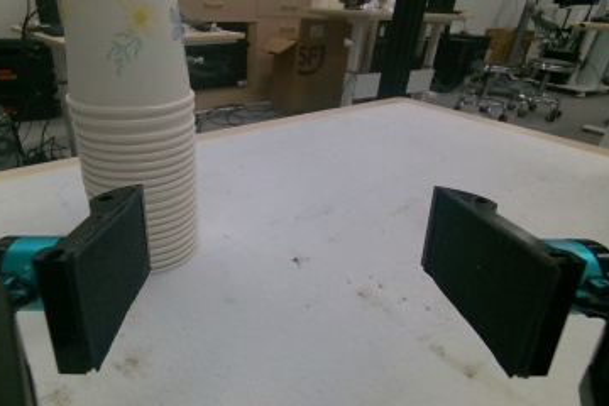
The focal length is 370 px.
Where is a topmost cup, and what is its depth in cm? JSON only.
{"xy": [127, 71], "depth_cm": 18.3}
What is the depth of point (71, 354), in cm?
7.0
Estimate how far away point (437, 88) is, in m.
3.600
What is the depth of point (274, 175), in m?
0.381
